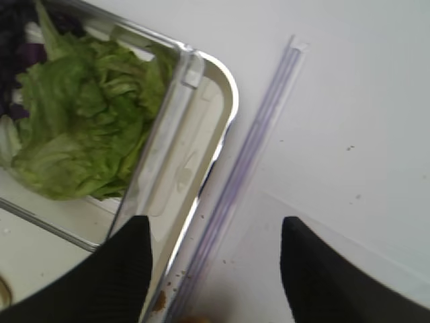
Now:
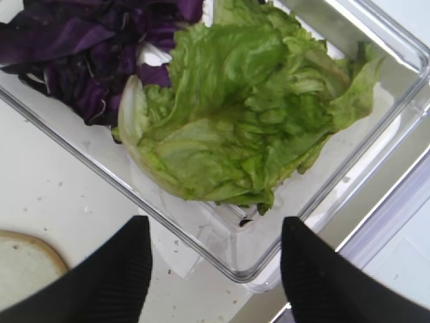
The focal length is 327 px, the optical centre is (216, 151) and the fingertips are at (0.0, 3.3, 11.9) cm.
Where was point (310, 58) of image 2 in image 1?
[112, 68]
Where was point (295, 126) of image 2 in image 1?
[124, 121]
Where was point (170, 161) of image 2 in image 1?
[39, 172]
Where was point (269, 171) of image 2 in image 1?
[116, 162]
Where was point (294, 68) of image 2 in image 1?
[104, 78]
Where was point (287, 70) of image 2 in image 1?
[99, 81]
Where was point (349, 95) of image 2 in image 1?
[148, 87]
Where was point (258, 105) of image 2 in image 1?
[88, 112]
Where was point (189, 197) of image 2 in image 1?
[60, 197]
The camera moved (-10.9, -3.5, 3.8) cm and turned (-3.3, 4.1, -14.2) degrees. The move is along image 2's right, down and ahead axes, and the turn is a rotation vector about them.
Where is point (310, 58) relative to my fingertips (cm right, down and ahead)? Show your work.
In image 1: (112, 68)
Lens distortion: small
With the camera's turn undone = (112, 68) rotated by (3.3, -4.1, 14.2) degrees = (111, 18)
Parallax in x = 111 - 310 = -199 px
Pixels from centre = 111 - 216 = -105 px
Depth = (focal length * move right - pixels from centre * move ahead) / parallax = (327 * (-10.9) - (-105) * 3.8) / (-199) = (-3564.3 - (-399)) / (-199) = -3165.3 / (-199) = 15.9 cm
Right of the camera = (x - centre x) * depth / focal length = (310 - 216) * 15.9 / 327 = 4.6 cm
Down from the camera = (y - centre y) * depth / focal length = (58 - 151) * 15.9 / 327 = -4.5 cm
Offset = (right, down, depth) - fingertips = (4.6, -4.5, 15.9) - (0.0, 3.3, 11.9) = (4.6, -7.8, 4.0) cm
Between the fingers? no
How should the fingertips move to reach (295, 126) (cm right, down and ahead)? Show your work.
In image 1: (124, 121)
Lens distortion: small
With the camera's turn undone = (124, 121) rotated by (3.3, -4.1, 14.2) degrees = (110, 76)
Parallax in x = 110 - 295 = -185 px
Pixels from centre = 110 - 216 = -106 px
Depth = (focal length * move right - pixels from centre * move ahead) / parallax = (327 * (-10.9) - (-106) * 3.8) / (-185) = (-3564.3 - (-402.8)) / (-185) = -3161.5 / (-185) = 17.1 cm
Right of the camera = (x - centre x) * depth / focal length = (295 - 216) * 17.1 / 327 = 4.1 cm
Down from the camera = (y - centre y) * depth / focal length = (126 - 151) * 17.1 / 327 = -1.3 cm
Offset = (right, down, depth) - fingertips = (4.1, -1.3, 17.1) - (0.0, 3.3, 11.9) = (4.1, -4.6, 5.2) cm
Between the fingers? no
